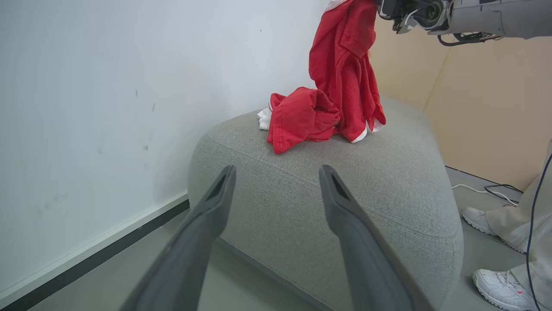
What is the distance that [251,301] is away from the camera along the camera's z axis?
478 millimetres

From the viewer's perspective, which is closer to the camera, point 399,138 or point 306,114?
point 306,114

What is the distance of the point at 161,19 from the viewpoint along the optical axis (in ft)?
1.34

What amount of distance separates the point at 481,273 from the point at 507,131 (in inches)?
40.54

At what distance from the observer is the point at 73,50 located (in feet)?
1.03

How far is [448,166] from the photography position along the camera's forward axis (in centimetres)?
133.6

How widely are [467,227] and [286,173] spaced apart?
3.064 feet

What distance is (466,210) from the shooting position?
895mm

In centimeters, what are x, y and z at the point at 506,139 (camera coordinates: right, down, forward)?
(131.8, -14.7, 113.3)

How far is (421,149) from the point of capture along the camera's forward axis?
0.49m

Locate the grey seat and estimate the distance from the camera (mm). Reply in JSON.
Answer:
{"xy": [382, 179], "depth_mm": 365}

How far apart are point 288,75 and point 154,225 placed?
0.78 meters

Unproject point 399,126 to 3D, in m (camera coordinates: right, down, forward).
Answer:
(0.354, -0.111, 0.598)

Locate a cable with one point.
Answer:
[498, 194]

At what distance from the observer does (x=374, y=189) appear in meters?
0.35

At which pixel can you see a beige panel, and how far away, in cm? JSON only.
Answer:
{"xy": [474, 86], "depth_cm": 112.6}

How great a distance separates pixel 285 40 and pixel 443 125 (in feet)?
3.71

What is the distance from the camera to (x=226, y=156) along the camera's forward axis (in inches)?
16.47

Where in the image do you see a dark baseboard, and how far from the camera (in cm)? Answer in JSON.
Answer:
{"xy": [107, 249], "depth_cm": 47.4}

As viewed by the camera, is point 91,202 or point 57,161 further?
point 91,202

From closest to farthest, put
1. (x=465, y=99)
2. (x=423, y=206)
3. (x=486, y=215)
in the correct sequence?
(x=423, y=206) < (x=486, y=215) < (x=465, y=99)
